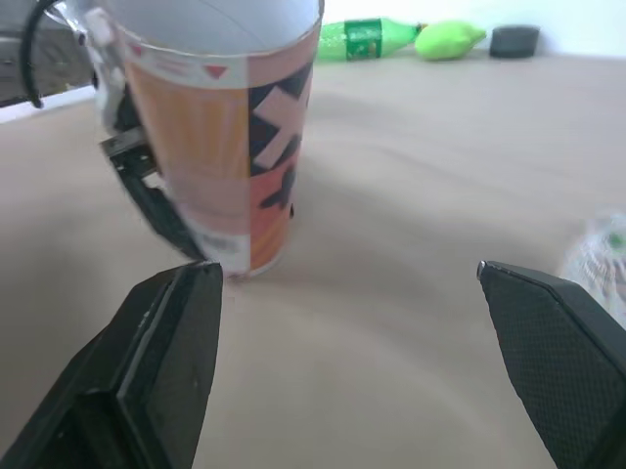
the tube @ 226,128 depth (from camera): 133 mm
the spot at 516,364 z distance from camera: 85 mm
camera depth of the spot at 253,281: 215 mm
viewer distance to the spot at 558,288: 75 mm
